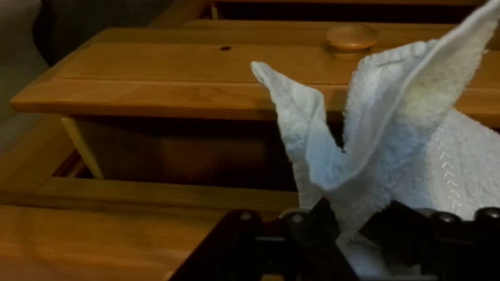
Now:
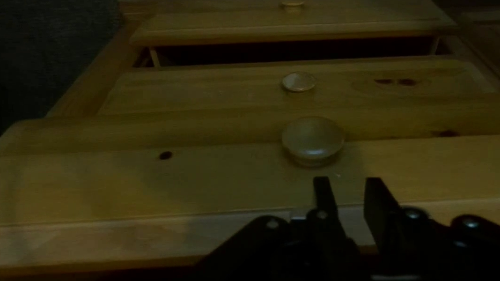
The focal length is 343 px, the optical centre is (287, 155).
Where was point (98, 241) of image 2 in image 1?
[169, 93]
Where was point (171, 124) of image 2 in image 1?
[231, 31]
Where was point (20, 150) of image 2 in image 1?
[110, 40]
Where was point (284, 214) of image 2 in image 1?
[322, 86]
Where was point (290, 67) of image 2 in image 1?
[336, 23]
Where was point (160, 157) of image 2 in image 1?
[221, 49]
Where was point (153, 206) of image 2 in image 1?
[214, 76]
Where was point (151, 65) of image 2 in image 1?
[211, 18]
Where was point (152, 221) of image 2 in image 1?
[213, 84]
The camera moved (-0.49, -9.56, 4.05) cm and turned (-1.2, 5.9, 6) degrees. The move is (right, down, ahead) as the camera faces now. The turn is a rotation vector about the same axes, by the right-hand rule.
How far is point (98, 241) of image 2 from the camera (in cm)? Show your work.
Match in image 1: (169, 93)
Lens distortion: small
Without the rotation = (169, 93) rotated by (1.2, -5.9, -6) degrees = (121, 98)
Parallax in y = 98 − 241 = -143 px
Pixels from centre = 98 − 155 = -57 px
Depth = (focal length × move down − pixels from centre × move ahead) / parallax = (343 × (-9.56) − (-57) × 4.05) / (-143) = (-3279.08 − (-230.85)) / (-143) = -3048.23 / (-143) = 21.3 cm
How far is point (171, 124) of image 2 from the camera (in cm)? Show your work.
Match in image 1: (231, 31)
Lens distortion: small
Without the rotation = (231, 31) rotated by (1.2, -5.9, -6) degrees = (180, 28)
Parallax in y = 28 − 124 = -96 px
Pixels from centre = 28 − 155 = -127 px
Depth = (focal length × move down − pixels from centre × move ahead) / parallax = (343 × (-9.56) − (-127) × 4.05) / (-96) = (-3279.08 − (-514.35)) / (-96) = -2764.73 / (-96) = 28.8 cm
